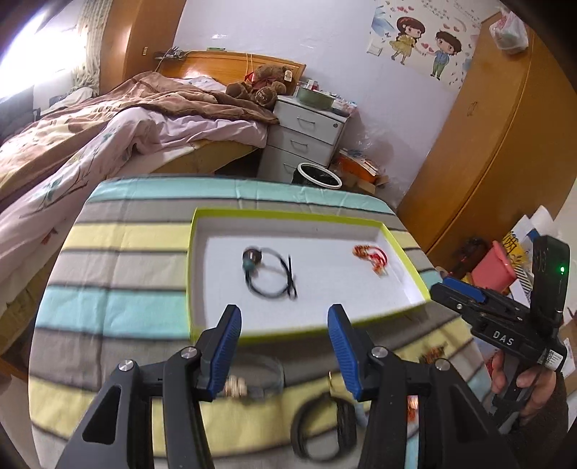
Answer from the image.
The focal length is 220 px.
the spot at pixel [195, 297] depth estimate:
190 mm
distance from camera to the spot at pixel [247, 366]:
165 mm
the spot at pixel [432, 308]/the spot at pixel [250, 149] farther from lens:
the spot at pixel [250, 149]
